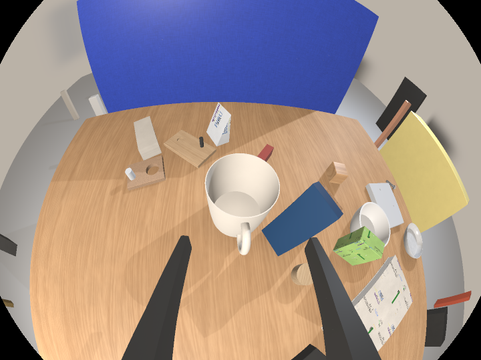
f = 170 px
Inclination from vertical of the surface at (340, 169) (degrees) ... 90
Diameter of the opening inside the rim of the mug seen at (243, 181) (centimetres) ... 8.6
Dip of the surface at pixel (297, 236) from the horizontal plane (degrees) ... 69
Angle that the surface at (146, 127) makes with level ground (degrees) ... 0
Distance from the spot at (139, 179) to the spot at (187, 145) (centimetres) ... 12.4
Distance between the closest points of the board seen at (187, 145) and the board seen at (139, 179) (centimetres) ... 2.6
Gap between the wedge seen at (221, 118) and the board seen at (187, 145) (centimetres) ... 1.2
